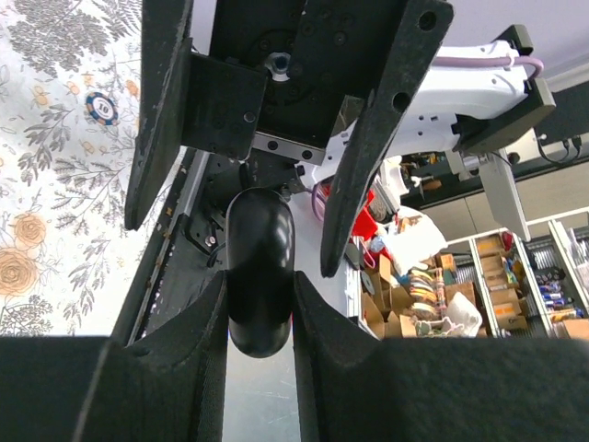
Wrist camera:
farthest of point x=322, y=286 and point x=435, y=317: Point x=435, y=317.
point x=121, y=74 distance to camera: 49 centimetres.
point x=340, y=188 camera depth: 17 centimetres.
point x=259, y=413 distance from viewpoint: 53 centimetres.
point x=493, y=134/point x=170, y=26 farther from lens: Point x=493, y=134.
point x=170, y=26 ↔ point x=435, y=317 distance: 347 centimetres.
